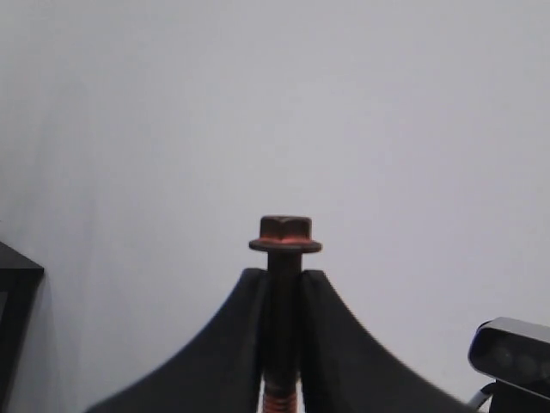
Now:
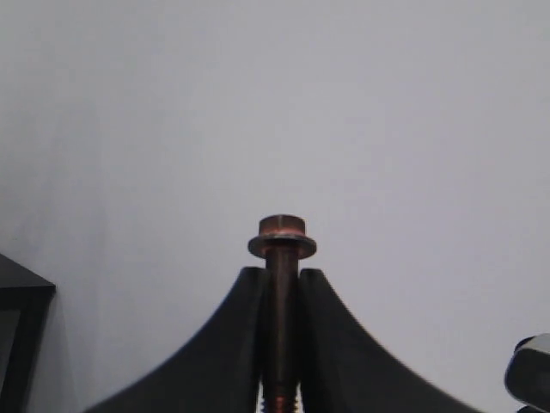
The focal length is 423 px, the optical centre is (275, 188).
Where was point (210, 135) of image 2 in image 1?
[206, 125]
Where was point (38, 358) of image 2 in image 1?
[24, 340]
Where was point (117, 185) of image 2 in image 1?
[110, 171]
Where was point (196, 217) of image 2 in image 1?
[189, 206]
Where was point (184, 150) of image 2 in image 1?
[179, 139]
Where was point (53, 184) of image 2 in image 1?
[44, 167]
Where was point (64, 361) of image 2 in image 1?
[51, 345]
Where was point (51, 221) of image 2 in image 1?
[41, 204]
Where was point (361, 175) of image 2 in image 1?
[356, 173]
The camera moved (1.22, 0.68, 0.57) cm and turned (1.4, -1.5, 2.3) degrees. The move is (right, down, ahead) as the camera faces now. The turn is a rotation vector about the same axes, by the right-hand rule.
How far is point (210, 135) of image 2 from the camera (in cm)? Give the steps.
Match in image 1: (206, 125)
Lens distortion: small
With the camera's turn undone = (206, 125) rotated by (-1.4, 1.5, -2.3) degrees = (215, 138)
Parallax in x = 215 - 210 = 5 px, too small to triangulate
Depth by eye ≈ 101.4 cm
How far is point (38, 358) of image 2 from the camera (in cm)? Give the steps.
Match in image 1: (24, 340)
Lens distortion: small
With the camera's turn undone = (24, 340) rotated by (-1.4, 1.5, -2.3) degrees = (43, 359)
Parallax in x = 43 - 38 = 5 px, too small to triangulate
Depth by eye ≈ 133.2 cm
